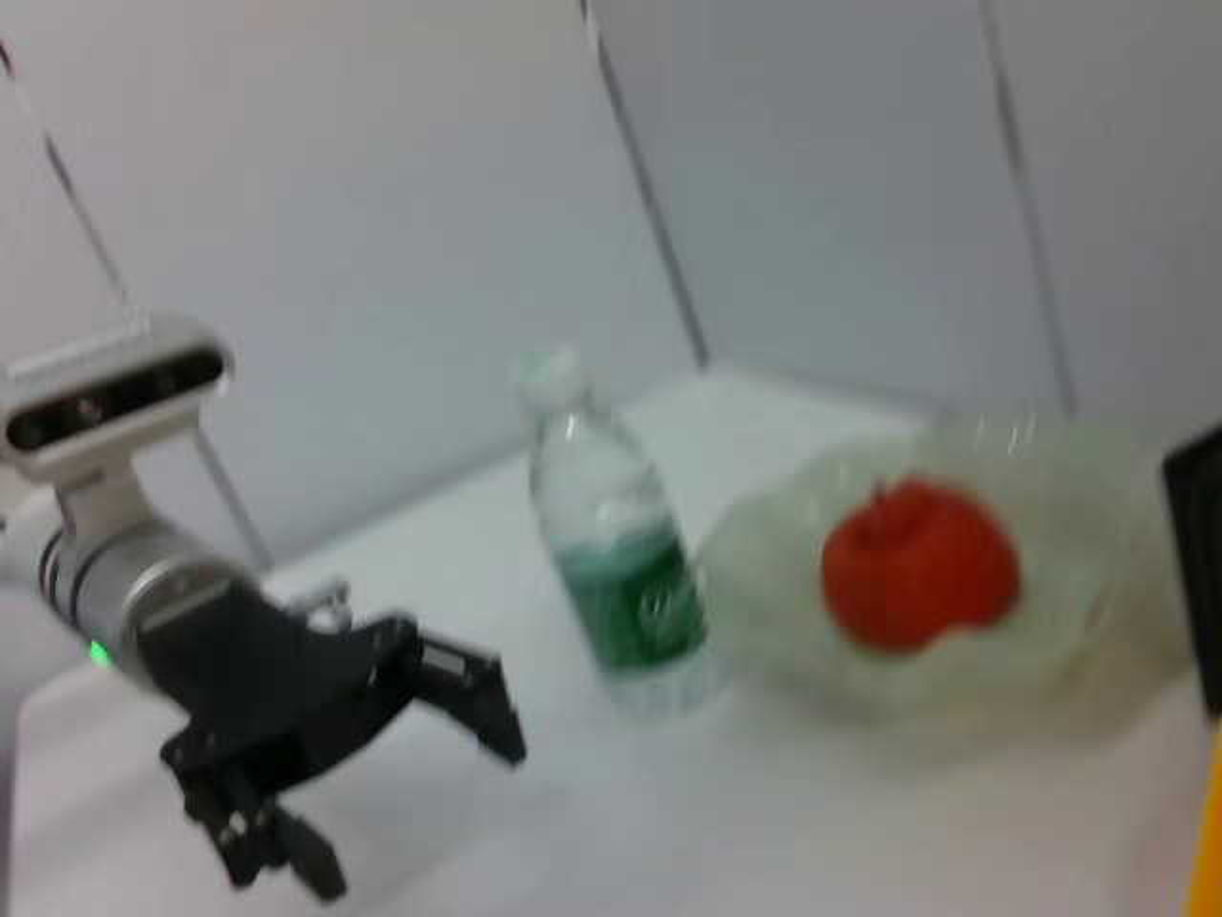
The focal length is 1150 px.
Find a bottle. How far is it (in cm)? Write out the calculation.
Location: (604, 514)
Edge pixels: (546, 353), (674, 711)
Span in pixels = sqrt((674 - 546)^2 + (711 - 353)^2) = 380 px
True span ≈ 17.4 cm
Depth = focal length * true span / span in pixels = 1150 * 17.4 / 380 = 52.7 cm
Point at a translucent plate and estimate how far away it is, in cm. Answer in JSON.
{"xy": [1072, 491], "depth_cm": 54.1}
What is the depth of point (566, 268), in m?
0.945
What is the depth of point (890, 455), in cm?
59.4
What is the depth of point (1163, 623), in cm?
48.1
